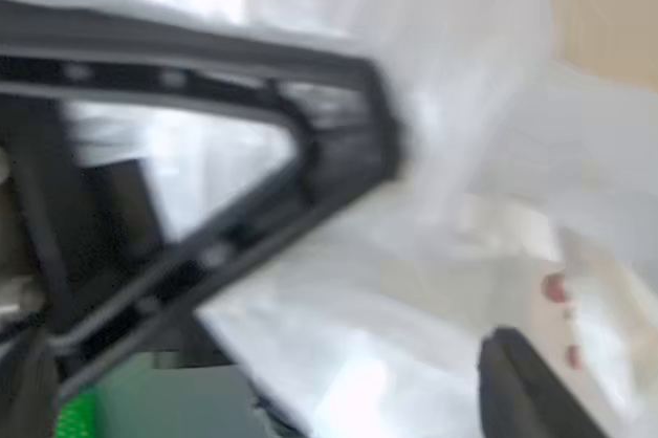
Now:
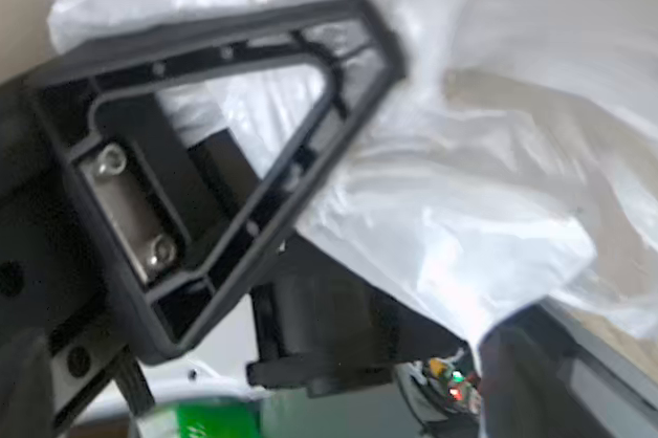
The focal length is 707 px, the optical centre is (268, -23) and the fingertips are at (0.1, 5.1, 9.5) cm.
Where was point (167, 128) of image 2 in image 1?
[62, 137]
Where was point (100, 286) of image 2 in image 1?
out of view
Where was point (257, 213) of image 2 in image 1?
[161, 287]
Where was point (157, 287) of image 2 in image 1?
[6, 343]
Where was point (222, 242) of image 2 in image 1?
[106, 310]
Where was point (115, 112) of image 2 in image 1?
[3, 108]
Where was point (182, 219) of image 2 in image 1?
[62, 264]
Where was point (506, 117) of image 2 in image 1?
[502, 256]
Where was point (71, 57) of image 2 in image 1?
out of view
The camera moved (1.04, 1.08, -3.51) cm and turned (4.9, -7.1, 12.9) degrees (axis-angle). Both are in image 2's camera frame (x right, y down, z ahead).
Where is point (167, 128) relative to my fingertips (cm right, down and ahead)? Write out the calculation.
Same point in image 1: (62, 137)
Lens distortion: small
Without the rotation = (62, 137) rotated by (-4.9, 7.1, -12.9) degrees = (197, 229)
Shift in y = 229 - 128 = 101 px
Pixels from centre = 229 - (-23) = 252 px
Depth = (focal length * move down - pixels from centre * move ahead) / shift = (707 * 1.08 - 252 * (-3.51)) / 101 = (763.56 - (-884.52)) / 101 = 1648.08 / 101 = 16.3 cm
Right of the camera ≈ -2.4 cm
Down from the camera ≈ 3.2 cm
Offset = (right, down, depth) - fingertips = (-2.4, 3.2, 16.3) - (0.1, 5.1, 9.5) = (-2.5, -1.9, 6.8) cm
Between the fingers? no
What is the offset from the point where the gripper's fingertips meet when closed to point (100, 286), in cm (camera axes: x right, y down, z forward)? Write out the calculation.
Same point in image 1: out of view, so can't triangulate
Estimated depth ≈ 16.0 cm
Right of the camera ≈ -3.8 cm
Down from the camera ≈ 6.5 cm
Offset = (right, down, depth) - fingertips = (-3.8, 6.5, 16.0) - (0.1, 5.1, 9.5) = (-3.9, 1.4, 6.5) cm
Between the fingers? no
